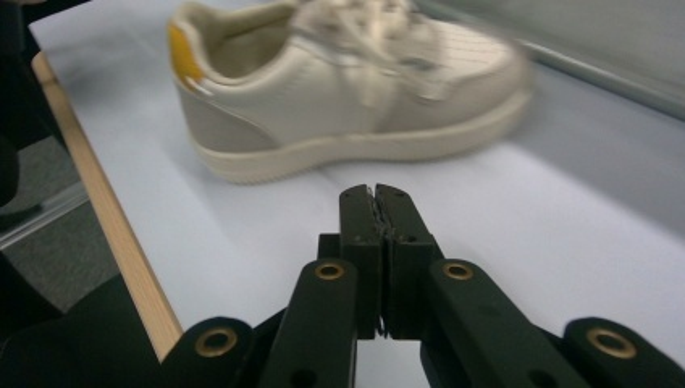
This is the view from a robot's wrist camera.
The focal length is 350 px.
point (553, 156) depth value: 16.3 cm
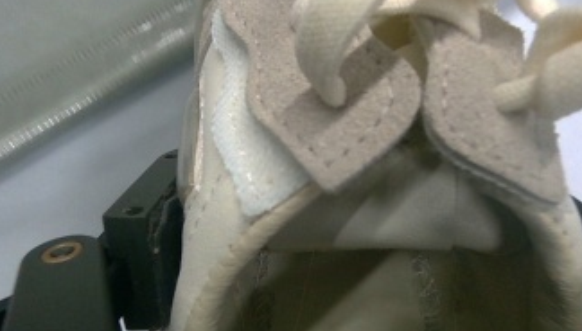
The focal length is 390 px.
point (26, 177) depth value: 15.0 cm
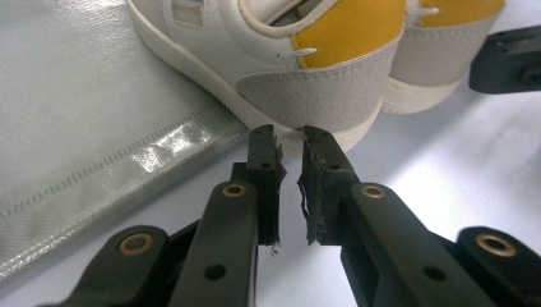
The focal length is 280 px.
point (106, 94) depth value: 14.1 cm
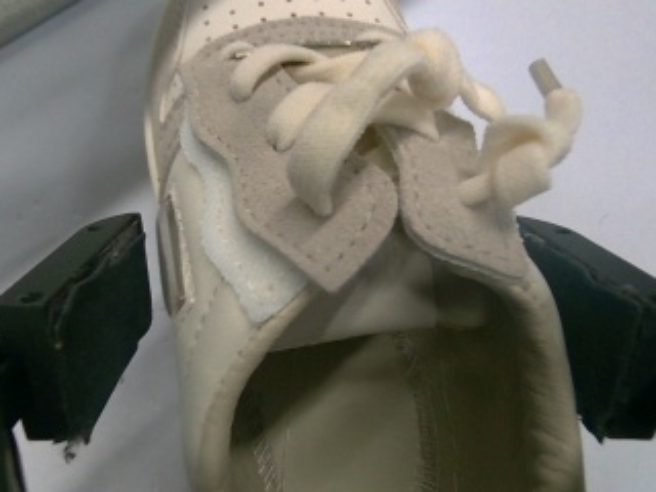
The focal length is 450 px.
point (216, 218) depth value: 6.1 cm
